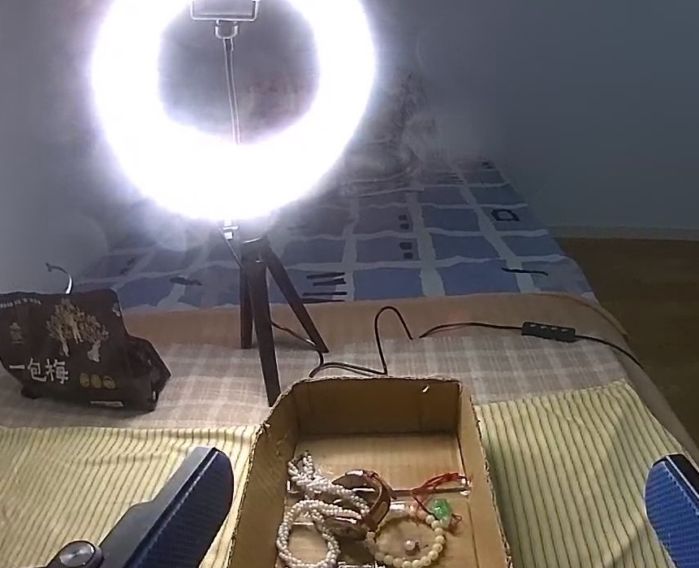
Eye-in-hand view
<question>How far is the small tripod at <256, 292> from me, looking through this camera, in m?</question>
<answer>0.535 m</answer>
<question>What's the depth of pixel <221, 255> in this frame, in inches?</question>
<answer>38.1 in</answer>
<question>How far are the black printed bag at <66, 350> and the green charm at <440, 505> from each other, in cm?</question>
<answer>44.6 cm</answer>
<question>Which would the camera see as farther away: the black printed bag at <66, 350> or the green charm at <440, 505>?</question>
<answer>the black printed bag</answer>
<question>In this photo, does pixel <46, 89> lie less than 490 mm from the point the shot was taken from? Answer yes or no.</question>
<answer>no</answer>
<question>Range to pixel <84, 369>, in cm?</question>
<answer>51.8 cm</answer>
